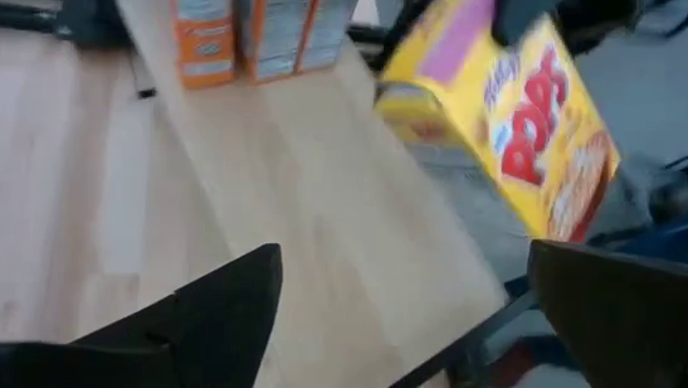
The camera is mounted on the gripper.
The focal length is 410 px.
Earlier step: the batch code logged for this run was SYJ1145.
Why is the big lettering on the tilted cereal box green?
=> It's red, not green.
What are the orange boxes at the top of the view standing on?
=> A light wooden board.
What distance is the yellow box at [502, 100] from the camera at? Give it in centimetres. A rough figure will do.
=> 17 centimetres.
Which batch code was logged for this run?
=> SYJ1145
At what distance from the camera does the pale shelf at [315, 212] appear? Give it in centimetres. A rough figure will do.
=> 34 centimetres.
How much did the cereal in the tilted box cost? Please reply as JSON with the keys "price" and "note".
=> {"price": null, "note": "The photo can't show what the cereal cost."}
